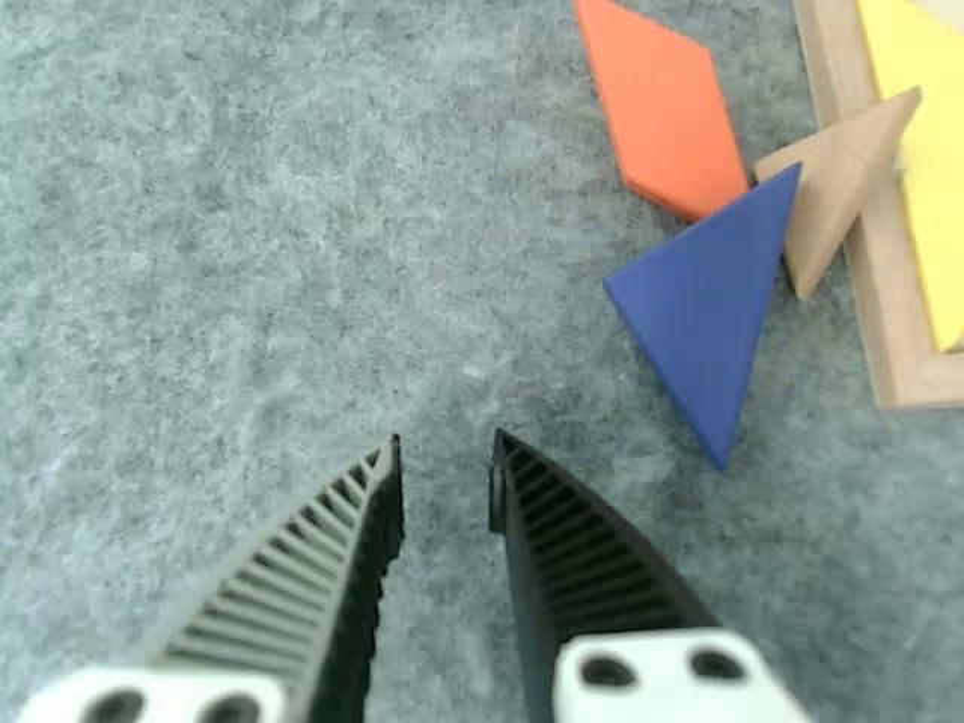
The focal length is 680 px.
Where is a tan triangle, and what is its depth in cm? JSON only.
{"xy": [848, 157], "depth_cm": 14.4}
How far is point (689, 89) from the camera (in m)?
0.16
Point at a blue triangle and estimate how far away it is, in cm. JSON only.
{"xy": [690, 300], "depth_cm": 14.4}
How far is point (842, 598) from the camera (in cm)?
14.1
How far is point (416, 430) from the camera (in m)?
0.15
